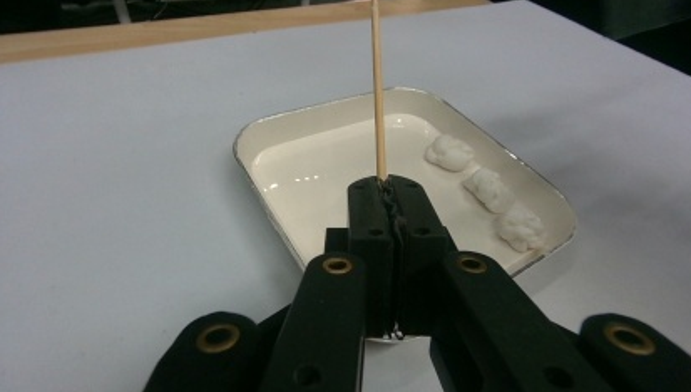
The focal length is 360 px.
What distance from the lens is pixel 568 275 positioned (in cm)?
18.8

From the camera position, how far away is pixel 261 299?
16.1 centimetres

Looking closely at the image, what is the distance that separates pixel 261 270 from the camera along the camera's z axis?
0.170 metres

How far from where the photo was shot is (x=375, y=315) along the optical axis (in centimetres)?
8.0

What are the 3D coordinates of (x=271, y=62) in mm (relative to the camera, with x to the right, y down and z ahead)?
(-62, -112, 305)

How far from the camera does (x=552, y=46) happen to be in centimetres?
39.9

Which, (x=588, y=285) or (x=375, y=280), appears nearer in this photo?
(x=375, y=280)

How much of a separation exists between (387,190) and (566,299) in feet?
0.442

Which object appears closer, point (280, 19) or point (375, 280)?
point (375, 280)

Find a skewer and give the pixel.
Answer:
[378,87]

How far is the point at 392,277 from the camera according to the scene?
8.1cm

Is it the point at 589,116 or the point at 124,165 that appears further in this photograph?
the point at 589,116

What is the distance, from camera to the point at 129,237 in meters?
0.175

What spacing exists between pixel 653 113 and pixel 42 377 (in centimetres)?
45.2

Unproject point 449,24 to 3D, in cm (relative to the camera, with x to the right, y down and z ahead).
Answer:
(11.6, -19.3, 40.5)

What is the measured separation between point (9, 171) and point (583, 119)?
1.295 feet

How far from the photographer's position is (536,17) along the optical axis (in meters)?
0.453

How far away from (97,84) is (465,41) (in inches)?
13.27
